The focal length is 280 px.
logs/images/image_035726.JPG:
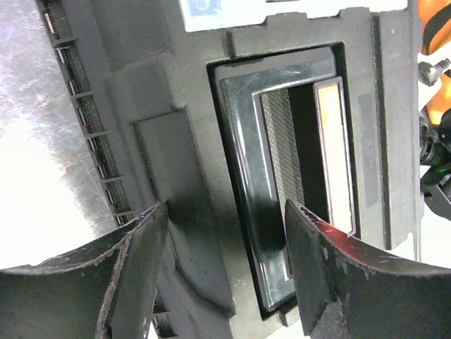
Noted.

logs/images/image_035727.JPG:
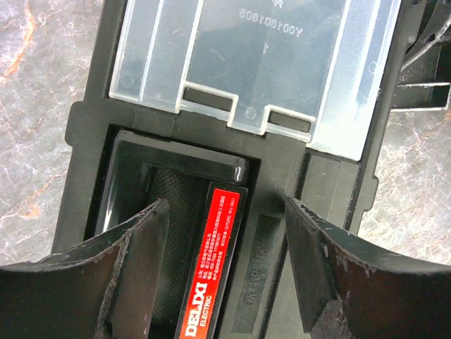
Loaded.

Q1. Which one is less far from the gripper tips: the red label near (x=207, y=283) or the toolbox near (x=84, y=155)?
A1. red label

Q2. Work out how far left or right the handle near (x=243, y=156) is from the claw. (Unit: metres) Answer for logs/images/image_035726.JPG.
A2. right: 0.008

